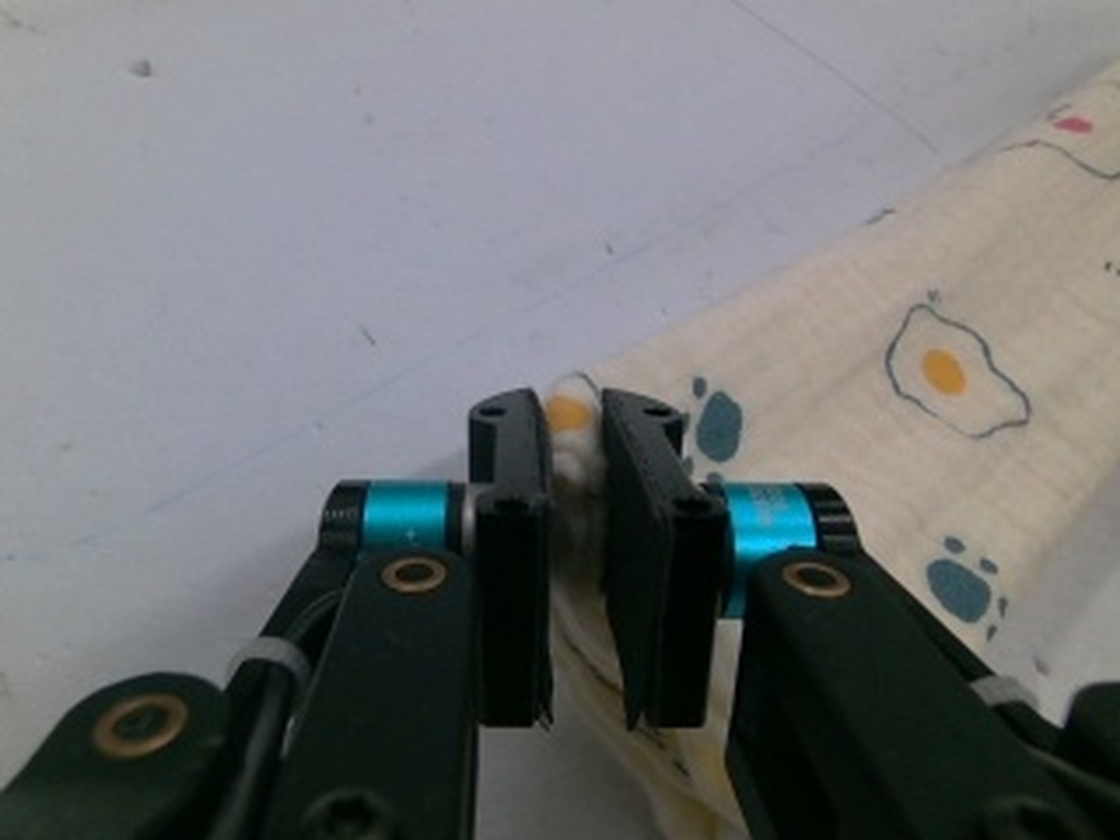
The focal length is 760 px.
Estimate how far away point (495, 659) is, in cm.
7.8
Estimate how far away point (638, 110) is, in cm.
22.5
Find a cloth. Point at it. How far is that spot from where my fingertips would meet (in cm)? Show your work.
Where the fingertips would meet: pixel (562, 463), depth ~ 11.2 cm
Cloth: pixel (978, 351), depth ~ 16.3 cm
Forward = object depth - fingertip depth = 16.3 - 11.2 = 5.1 cm
Right of the fingertips ~ 9.5 cm
Down from the fingertips ~ -2.1 cm
Total distance = sqrt(forward**2 + right**2 + down**2) = sqrt(5.1**2 + 9.5**2 + (-2.1)**2) = 11.0 cm
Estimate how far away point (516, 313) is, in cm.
17.0
